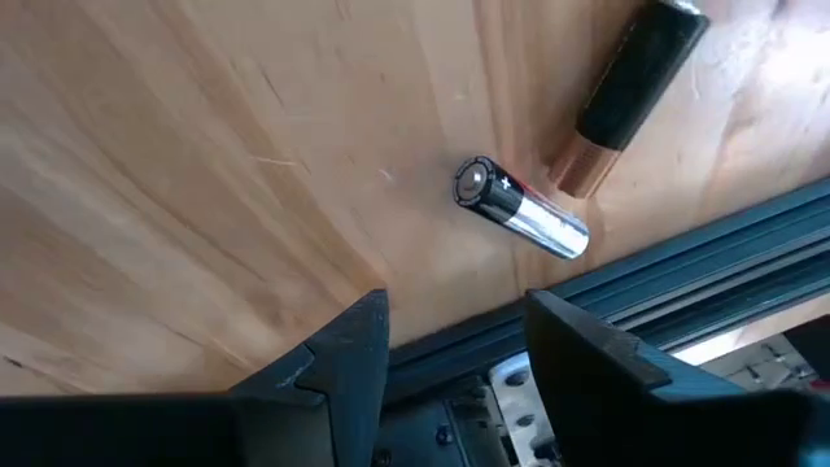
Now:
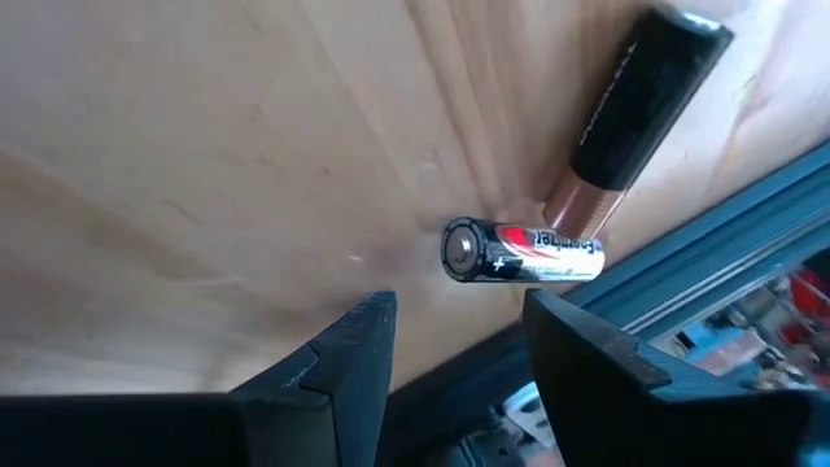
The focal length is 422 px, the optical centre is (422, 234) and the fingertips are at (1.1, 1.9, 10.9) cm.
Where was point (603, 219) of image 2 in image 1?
[597, 180]
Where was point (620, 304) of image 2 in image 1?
[608, 297]
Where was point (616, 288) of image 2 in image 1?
[605, 283]
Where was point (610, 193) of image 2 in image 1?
[605, 151]
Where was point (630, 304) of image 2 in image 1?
[618, 297]
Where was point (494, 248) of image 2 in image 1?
[499, 185]
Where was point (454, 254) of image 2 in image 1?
[465, 184]
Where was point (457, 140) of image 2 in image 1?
[485, 75]
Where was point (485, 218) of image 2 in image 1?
[498, 164]
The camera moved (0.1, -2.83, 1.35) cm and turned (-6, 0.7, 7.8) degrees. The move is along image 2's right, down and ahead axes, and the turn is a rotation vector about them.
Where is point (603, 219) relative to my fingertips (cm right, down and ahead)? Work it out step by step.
Match in image 1: (597, 180)
Lens distortion: small
Corrected for the turn = (597, 180) rotated by (6, -0.7, -7.8) degrees = (583, 111)
Shift in y = 111 - 219 = -108 px
Pixels from centre = 111 - 234 = -123 px
Depth = (focal length · move down - pixels from centre · move ahead) / shift = (422 · (-2.83) - (-123) · 1.35) / (-108) = (-1194.26 - (-166.05)) / (-108) = -1028.21 / (-108) = 9.5 cm
Right of the camera = (x - centre x) · depth / focal length = (603 - 422) · 9.5 / 422 = 4.1 cm
Down from the camera = (y - centre y) · depth / focal length = (219 - 234) · 9.5 / 422 = -0.3 cm
Offset = (right, down, depth) - fingertips = (4.1, -0.3, 9.5) - (1.1, 1.9, 10.9) = (3.0, -2.2, -1.4) cm
Would closing now pinch that exact spot? no
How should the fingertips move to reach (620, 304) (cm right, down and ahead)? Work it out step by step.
Match in image 1: (608, 297)
Lens distortion: small
Corrected for the turn = (608, 297) rotated by (6, -0.7, -7.8) degrees = (604, 227)
Shift in y = 227 - 304 = -77 px
Pixels from centre = 227 - 234 = -7 px
Depth = (focal length · move down - pixels from centre · move ahead) / shift = (422 · (-2.83) - (-7) · 1.35) / (-77) = (-1194.26 - (-9.45)) / (-77) = -1184.81 / (-77) = 15.4 cm
Right of the camera = (x - centre x) · depth / focal length = (620 - 422) · 15.4 / 422 = 7.2 cm
Down from the camera = (y - centre y) · depth / focal length = (304 - 234) · 15.4 / 422 = 2.6 cm
Offset = (right, down, depth) - fingertips = (7.2, 2.6, 15.4) - (1.1, 1.9, 10.9) = (6.1, 0.7, 4.5) cm
Would closing now pinch that exact spot? no
